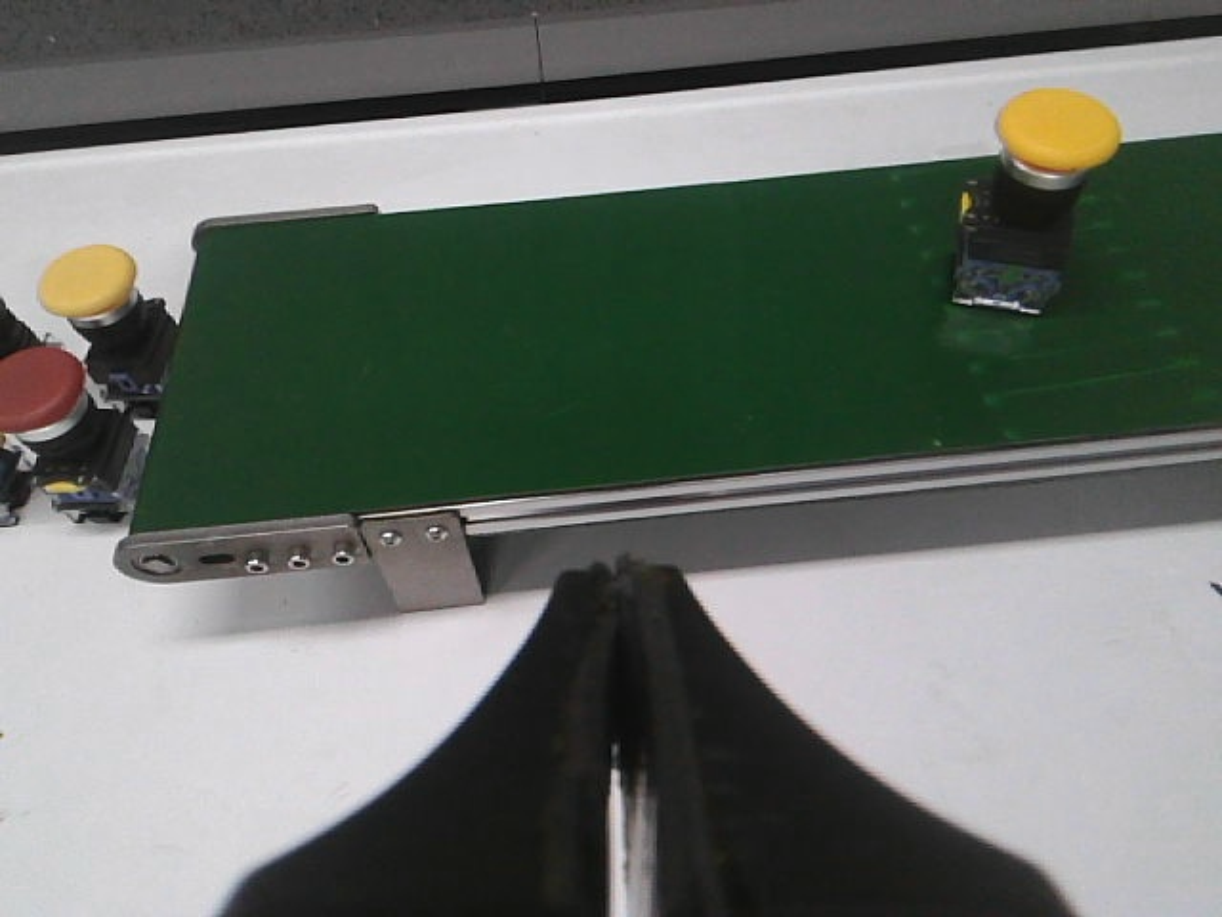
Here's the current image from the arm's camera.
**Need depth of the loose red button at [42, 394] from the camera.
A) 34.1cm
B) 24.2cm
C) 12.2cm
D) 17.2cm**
A) 34.1cm

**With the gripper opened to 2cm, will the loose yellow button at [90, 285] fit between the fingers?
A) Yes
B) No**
B) No

